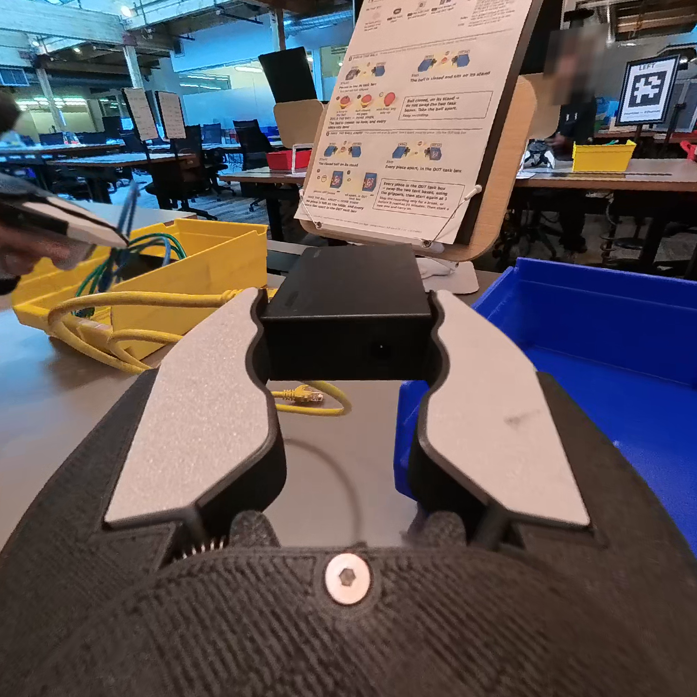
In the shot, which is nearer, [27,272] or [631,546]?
[631,546]

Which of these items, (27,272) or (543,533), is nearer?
(543,533)

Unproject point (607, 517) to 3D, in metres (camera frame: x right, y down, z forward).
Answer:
(0.042, 0.027, 0.064)

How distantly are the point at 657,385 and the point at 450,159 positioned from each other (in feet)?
1.135

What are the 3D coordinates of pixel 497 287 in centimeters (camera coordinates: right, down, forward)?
(14.5, -6.1, 36.1)

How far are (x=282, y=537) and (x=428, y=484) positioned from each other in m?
0.223

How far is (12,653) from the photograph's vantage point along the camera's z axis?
50 mm

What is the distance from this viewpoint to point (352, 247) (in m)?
0.164

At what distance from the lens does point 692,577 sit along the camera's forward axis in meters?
0.057

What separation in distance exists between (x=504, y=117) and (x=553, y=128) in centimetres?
129.2

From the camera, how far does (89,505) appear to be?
6.5 centimetres

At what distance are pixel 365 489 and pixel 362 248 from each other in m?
0.200

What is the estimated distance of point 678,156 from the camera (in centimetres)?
232.2

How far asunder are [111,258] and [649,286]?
567mm

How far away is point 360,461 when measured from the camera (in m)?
0.317

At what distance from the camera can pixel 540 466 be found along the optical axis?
0.234 feet

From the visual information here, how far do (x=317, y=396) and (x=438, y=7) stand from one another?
1.873 ft

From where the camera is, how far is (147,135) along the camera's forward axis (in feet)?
8.410

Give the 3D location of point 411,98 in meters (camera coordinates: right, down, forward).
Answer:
(0.090, -0.361, 0.509)

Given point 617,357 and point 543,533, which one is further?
point 617,357

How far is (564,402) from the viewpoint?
8.4 cm
